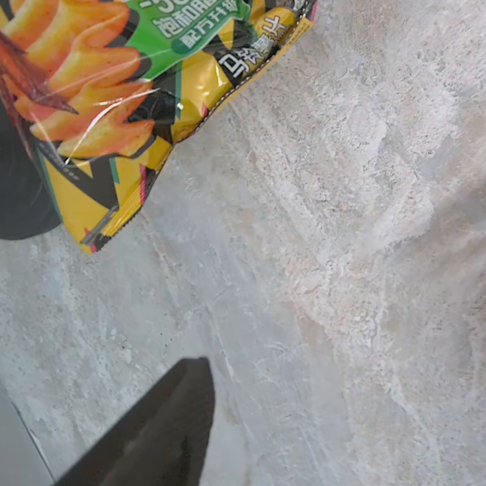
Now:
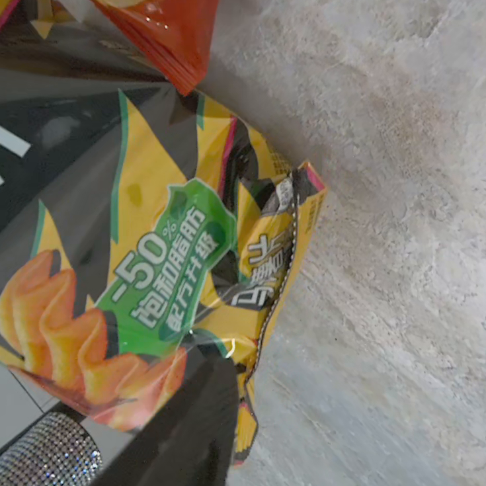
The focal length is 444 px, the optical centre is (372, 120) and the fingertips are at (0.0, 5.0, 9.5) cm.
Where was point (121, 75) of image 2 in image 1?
out of view
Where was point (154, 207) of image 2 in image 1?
out of view
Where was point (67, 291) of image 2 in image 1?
out of view
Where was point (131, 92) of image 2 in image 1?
out of view
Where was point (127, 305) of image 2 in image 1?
[150, 14]
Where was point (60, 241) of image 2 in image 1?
out of view
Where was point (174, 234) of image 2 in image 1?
out of view
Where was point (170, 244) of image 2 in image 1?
out of view
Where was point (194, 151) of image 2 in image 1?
out of view
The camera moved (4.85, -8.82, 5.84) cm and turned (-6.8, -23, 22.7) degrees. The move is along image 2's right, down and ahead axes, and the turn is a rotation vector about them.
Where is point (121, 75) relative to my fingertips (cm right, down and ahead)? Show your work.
Same point in image 1: out of view, so can't triangulate
Depth ~ 15.0 cm
Right of the camera = (x - centre x) * depth / focal length = (121 - 372) * 15.0 / 444 = -8.5 cm
Down from the camera = (y - centre y) * depth / focal length = (75 - 120) * 15.0 / 444 = -1.5 cm
Offset = (right, down, depth) - fingertips = (-8.5, -1.5, 15.0) - (0.0, 5.0, 9.5) = (-8.5, -6.5, 5.5) cm
Between the fingers? no
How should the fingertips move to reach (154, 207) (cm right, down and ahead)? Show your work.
Same point in image 1: out of view, so can't triangulate
Depth ~ 14.0 cm
Right of the camera ~ -6.8 cm
Down from the camera ~ 2.6 cm
Offset = (right, down, depth) - fingertips = (-6.8, 2.6, 14.0) - (0.0, 5.0, 9.5) = (-6.8, -2.4, 4.5) cm
Between the fingers? no
